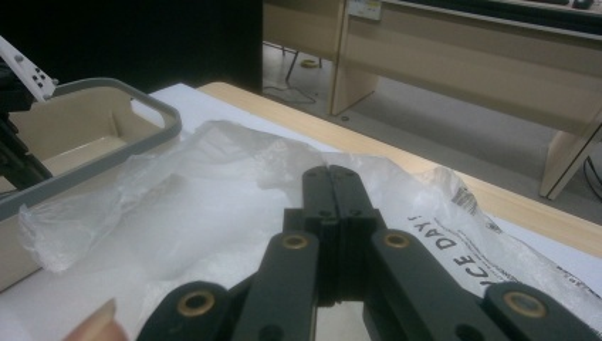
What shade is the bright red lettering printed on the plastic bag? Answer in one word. Black
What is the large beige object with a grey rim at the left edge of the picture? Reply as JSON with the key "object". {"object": "plastic bin"}
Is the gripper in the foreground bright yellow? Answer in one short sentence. No, the gripper is dark, nearly black.
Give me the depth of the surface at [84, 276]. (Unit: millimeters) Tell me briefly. Approximately 285 millimeters.
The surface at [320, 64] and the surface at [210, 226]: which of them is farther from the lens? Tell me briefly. The surface at [320, 64].
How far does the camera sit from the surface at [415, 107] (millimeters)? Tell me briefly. Roughly 2184 millimeters.
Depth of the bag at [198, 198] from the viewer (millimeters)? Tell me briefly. It's 374 millimeters away.
